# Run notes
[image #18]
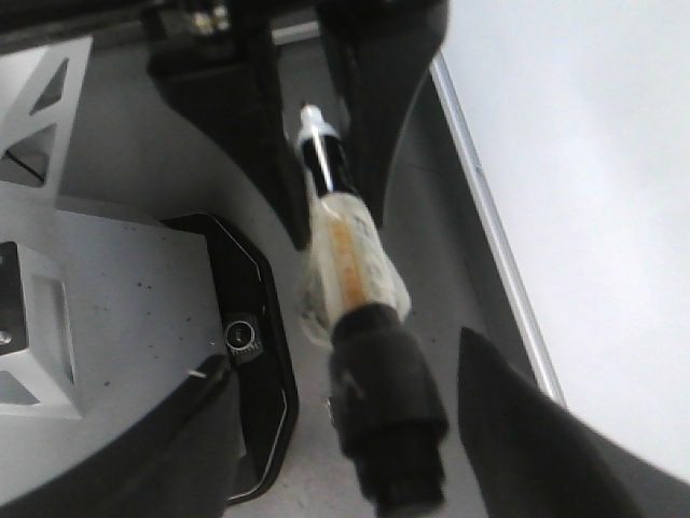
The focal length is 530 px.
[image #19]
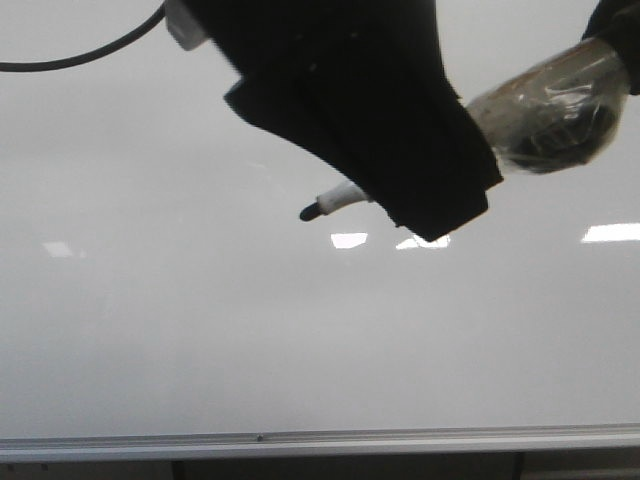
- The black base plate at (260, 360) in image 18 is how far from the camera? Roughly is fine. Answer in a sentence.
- Seen from the camera, the black base plate at (260, 360) in image 18 lies at a depth of 929 millimetres.
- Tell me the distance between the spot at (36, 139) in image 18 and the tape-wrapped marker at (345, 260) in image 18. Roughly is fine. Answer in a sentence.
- The segment joining the spot at (36, 139) in image 18 and the tape-wrapped marker at (345, 260) in image 18 has a length of 486 millimetres.
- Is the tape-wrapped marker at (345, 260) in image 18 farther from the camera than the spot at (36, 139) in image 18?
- nope
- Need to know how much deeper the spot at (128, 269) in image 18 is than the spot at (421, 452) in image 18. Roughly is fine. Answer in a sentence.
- Taking the spot at (421, 452) in image 18 as the reference, the spot at (128, 269) in image 18 is farther away by 575 millimetres.
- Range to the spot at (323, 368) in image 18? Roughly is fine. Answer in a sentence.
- The depth of the spot at (323, 368) in image 18 is 1069 millimetres.
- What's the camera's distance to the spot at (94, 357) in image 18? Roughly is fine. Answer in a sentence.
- The camera is separated from the spot at (94, 357) in image 18 by 563 millimetres.
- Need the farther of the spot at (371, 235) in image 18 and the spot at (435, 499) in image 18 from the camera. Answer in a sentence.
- Seen from the camera, of the spot at (371, 235) in image 18 and the spot at (435, 499) in image 18 the further one is the spot at (371, 235) in image 18.
